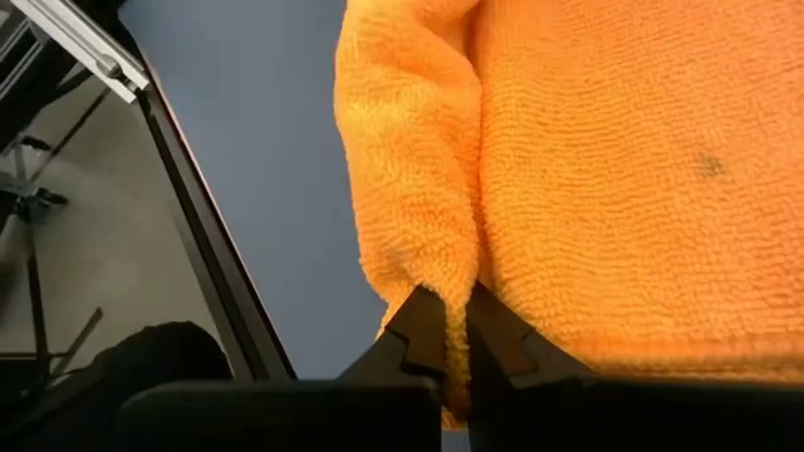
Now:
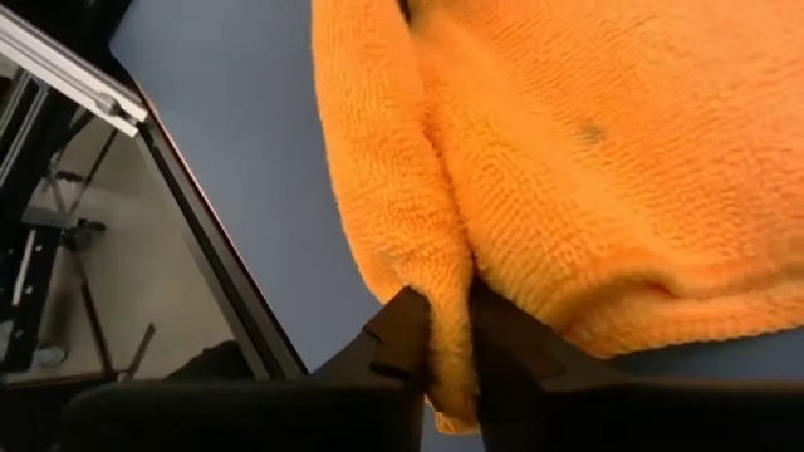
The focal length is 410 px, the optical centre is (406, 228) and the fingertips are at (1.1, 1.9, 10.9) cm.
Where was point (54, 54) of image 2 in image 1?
[63, 8]
